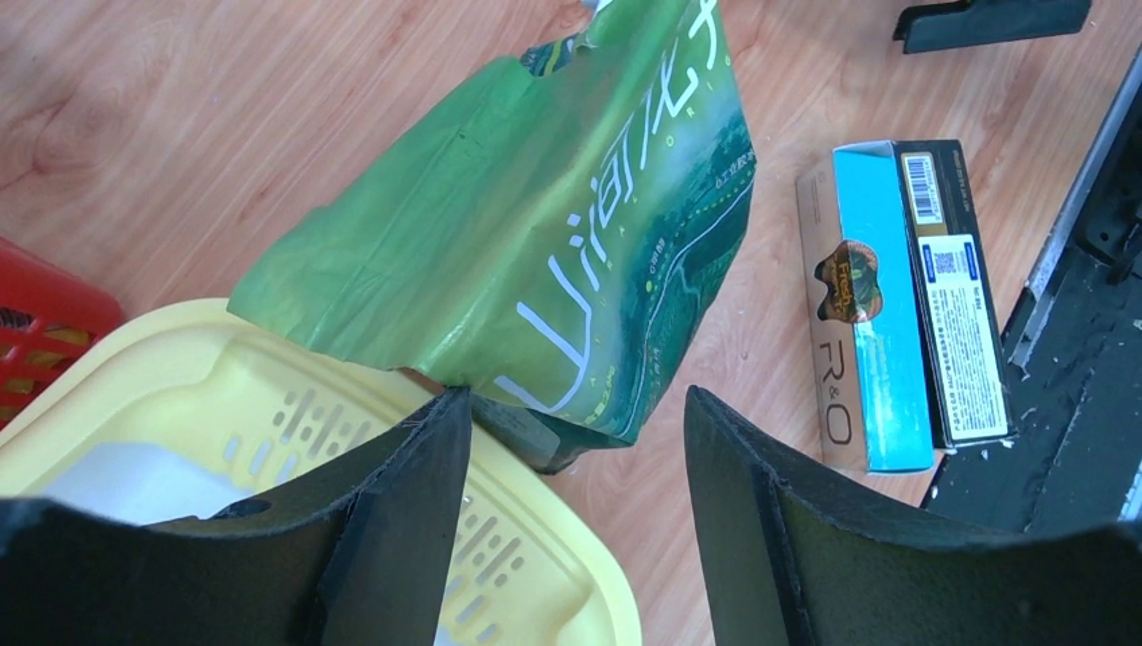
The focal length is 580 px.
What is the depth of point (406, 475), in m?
0.092
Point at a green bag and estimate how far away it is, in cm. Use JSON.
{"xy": [509, 265], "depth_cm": 14.4}
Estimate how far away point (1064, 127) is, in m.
0.421
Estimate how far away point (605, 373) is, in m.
0.189
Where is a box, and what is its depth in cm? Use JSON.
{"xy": [897, 288], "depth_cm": 33.2}
